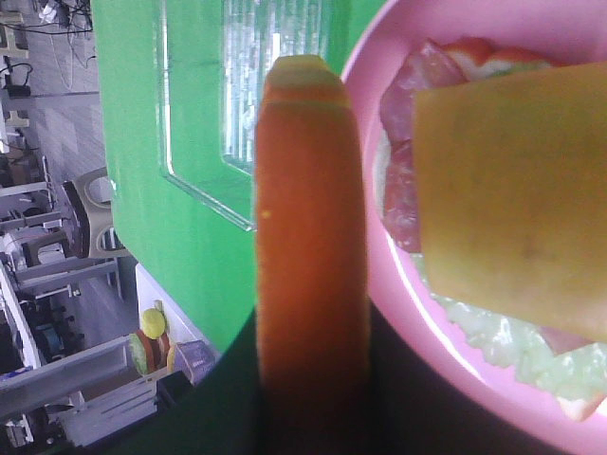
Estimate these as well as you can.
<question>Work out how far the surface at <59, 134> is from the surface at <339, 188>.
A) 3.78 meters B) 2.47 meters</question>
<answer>A) 3.78 meters</answer>
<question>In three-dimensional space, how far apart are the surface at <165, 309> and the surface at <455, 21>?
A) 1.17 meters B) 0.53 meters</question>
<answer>A) 1.17 meters</answer>
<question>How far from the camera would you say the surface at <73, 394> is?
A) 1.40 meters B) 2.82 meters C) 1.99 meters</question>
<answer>A) 1.40 meters</answer>
